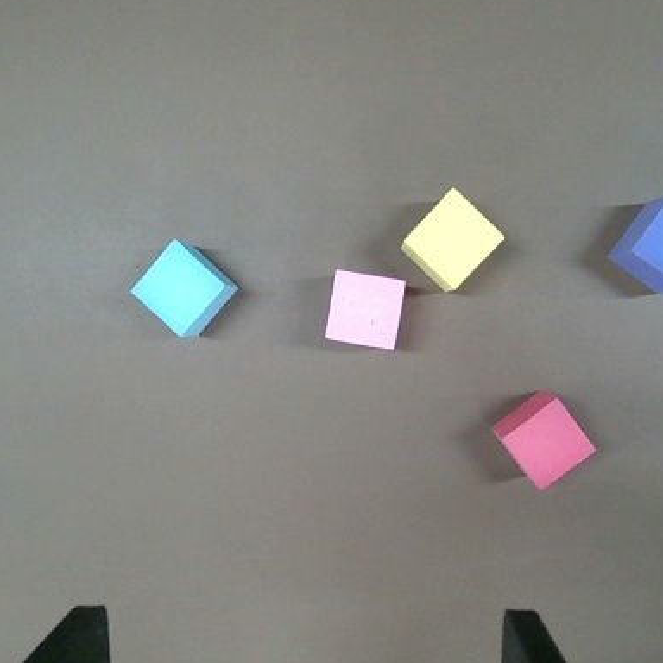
Suppose the red-pink block near <539, 432> is centered in the frame; which way should the camera turn to center the pink block near <366, 303> instead, right or left? -> left
Starting at the red-pink block near <539, 432> in the picture, which horizontal direction leads away from the pink block near <366, 303>, left or right? -> right
If the yellow block near <454, 237> were pushed to the left in the image, would it end up nearer the photo's centre? -> yes
